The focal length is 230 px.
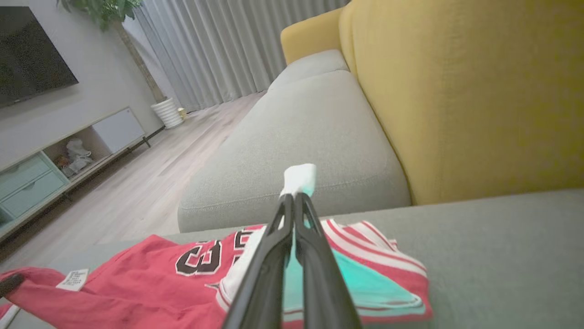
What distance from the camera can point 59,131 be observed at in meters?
2.114

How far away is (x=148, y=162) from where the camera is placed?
2207mm

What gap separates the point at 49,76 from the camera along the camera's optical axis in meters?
2.021

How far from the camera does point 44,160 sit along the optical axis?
5.535 feet

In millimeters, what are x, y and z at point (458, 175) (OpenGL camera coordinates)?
(266, 12, -355)

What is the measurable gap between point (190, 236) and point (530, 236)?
1.561 ft

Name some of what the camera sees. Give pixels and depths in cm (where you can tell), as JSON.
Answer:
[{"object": "mustard-yellow upholstered backrest", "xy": [456, 91], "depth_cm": 29.1}, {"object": "white ribbed planter", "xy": [166, 111], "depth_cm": 318.0}, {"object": "dark wall-mounted screen", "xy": [27, 50]}]

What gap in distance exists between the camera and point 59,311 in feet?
0.714

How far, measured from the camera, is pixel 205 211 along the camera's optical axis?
0.534 m

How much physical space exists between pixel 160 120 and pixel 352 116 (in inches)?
139.34

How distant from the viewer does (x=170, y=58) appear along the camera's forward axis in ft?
11.662

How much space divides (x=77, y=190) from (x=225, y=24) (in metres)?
2.823

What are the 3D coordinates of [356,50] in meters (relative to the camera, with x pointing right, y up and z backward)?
(0.312, 0.640, -1.079)

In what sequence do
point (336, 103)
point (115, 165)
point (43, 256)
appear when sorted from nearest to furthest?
1. point (336, 103)
2. point (43, 256)
3. point (115, 165)

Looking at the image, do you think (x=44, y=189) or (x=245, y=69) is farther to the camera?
(x=245, y=69)

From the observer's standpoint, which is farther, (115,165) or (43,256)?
(115,165)

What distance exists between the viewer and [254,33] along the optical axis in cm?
320.3

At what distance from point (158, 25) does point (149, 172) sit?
278.9 cm
